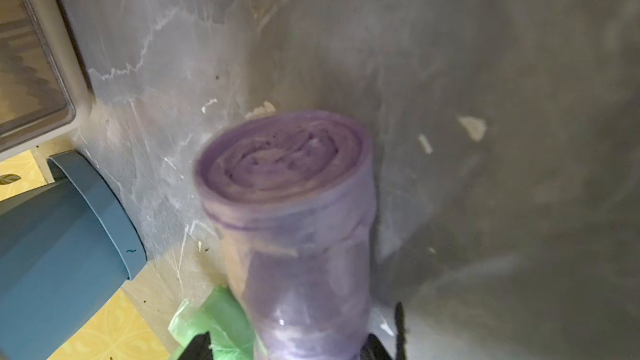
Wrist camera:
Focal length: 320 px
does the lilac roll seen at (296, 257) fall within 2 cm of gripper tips no
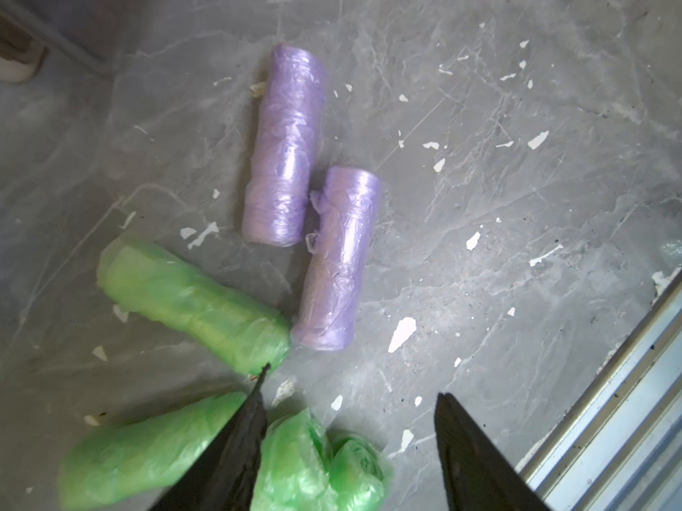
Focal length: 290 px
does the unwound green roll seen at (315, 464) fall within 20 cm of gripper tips yes
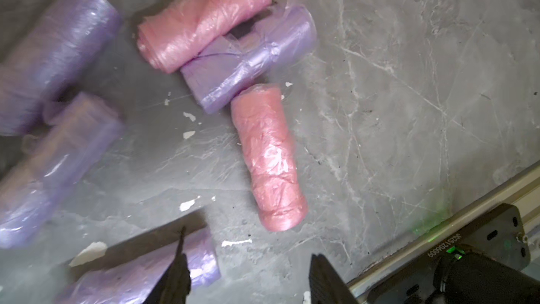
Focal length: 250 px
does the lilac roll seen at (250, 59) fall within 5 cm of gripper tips no
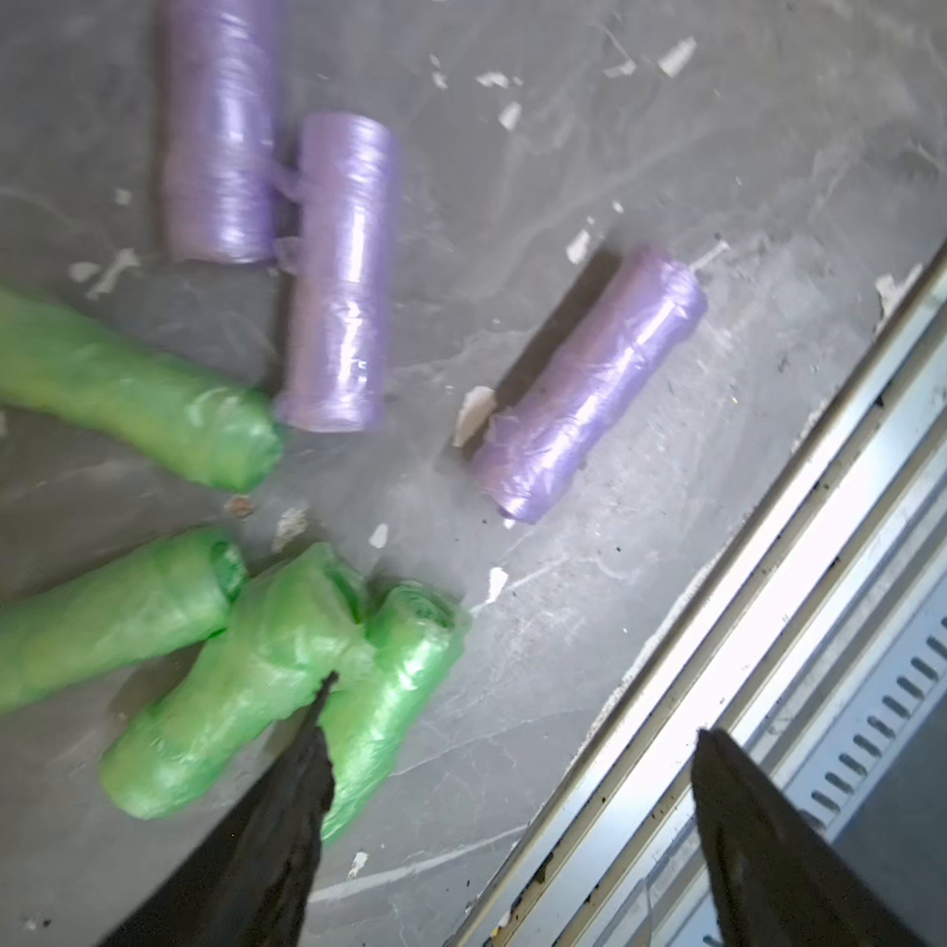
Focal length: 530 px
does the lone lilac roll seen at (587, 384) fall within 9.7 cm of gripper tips no
